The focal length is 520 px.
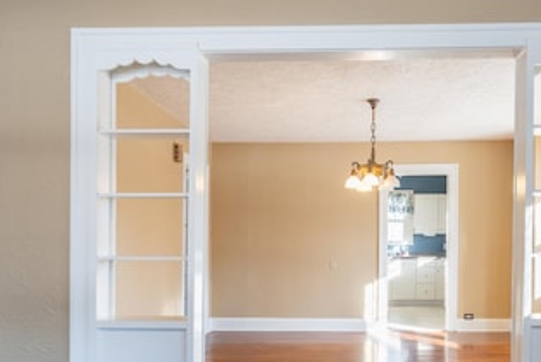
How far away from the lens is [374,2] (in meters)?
2.82

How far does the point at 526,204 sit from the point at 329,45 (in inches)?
51.6

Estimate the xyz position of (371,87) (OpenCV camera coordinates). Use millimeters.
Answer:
(919, -825, 4746)

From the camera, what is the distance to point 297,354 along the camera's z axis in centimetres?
554

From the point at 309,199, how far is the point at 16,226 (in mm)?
4750

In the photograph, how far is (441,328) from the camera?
714 centimetres

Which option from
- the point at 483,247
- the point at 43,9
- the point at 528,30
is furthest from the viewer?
the point at 483,247

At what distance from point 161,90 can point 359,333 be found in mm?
3915

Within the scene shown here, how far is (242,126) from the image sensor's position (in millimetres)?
6598

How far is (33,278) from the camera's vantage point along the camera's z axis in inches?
117

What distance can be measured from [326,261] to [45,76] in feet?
15.9

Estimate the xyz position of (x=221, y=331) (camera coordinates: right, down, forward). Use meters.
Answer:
(-0.65, 2.09, 7.25)

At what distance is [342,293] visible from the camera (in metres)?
7.15

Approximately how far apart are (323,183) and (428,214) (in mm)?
4819

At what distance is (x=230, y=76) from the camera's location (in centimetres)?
471

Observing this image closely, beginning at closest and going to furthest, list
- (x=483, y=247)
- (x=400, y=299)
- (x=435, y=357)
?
(x=435, y=357) → (x=483, y=247) → (x=400, y=299)

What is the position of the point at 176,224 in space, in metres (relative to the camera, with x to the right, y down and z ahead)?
(-0.99, 0.51, 6.05)

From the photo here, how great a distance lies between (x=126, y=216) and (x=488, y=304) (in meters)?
4.81

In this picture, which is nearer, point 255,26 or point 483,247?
point 255,26

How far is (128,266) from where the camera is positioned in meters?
4.88

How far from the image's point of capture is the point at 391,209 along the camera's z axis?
1110cm

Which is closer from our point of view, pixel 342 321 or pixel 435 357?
pixel 435 357
